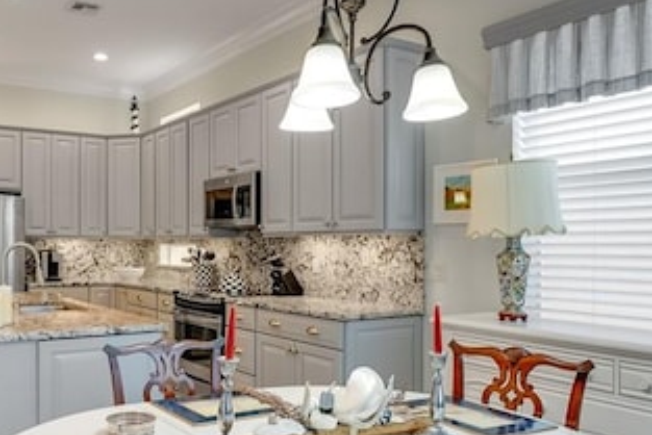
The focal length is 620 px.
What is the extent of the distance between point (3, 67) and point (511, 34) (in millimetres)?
4643

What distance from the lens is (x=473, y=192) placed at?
3173mm

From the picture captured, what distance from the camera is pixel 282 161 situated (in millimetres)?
4360

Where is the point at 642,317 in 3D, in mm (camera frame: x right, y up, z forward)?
(1332, -443, 3052)

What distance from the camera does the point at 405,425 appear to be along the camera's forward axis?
173cm

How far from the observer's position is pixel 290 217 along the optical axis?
4274 millimetres

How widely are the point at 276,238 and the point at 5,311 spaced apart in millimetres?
2628

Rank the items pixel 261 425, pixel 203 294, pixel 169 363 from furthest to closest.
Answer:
pixel 203 294, pixel 169 363, pixel 261 425

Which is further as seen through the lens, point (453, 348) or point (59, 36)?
point (59, 36)

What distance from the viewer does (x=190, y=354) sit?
4.58 meters

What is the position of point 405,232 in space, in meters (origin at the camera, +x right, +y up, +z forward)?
(0.44, -0.09, 3.88)

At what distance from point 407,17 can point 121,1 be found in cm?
200

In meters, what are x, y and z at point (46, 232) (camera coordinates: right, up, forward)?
(-2.72, -0.14, 5.61)

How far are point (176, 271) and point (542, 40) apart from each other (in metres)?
4.01

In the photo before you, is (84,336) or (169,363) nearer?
(169,363)

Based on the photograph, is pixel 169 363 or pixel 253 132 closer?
pixel 169 363

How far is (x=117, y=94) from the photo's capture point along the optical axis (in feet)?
21.6

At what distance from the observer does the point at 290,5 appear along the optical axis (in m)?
4.60

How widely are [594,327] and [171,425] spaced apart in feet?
6.59

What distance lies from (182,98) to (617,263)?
4290 millimetres

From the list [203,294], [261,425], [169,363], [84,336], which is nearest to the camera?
[261,425]

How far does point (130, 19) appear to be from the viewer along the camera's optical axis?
4704mm

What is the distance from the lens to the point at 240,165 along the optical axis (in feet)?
15.5
